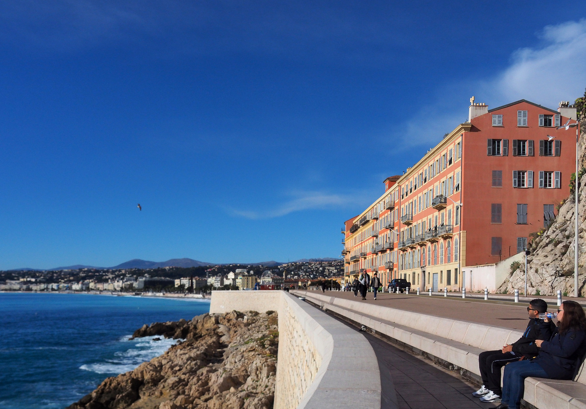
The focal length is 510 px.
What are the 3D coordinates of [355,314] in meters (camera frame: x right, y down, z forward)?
(2.08, 3.66, 17.14)

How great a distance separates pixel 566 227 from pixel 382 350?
1219 inches

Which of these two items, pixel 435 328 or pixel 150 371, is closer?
pixel 435 328

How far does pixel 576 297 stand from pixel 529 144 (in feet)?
56.3

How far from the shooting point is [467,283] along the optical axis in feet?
133

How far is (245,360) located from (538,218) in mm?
28079

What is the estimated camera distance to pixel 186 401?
76.7ft

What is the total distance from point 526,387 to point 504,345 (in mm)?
1279

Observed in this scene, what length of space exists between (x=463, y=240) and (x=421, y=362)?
115 feet

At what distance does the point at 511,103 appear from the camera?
42594 mm

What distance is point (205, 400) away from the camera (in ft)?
73.6

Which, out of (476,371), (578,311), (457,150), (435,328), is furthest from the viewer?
(457,150)

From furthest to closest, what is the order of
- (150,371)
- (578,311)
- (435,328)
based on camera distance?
(150,371) > (435,328) > (578,311)

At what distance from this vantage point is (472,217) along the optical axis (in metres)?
42.0

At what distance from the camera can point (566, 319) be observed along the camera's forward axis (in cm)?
528

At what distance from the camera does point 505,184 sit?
4238 centimetres

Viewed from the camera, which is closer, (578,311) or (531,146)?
(578,311)

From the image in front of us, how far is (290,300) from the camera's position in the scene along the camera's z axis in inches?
848

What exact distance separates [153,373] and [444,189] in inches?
1181

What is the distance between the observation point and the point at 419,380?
7.03 meters

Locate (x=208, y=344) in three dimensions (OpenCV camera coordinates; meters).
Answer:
(-6.09, 10.10, 37.09)

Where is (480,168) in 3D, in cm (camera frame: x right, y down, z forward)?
(1539, -296, 4212)

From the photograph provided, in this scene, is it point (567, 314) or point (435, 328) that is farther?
point (435, 328)
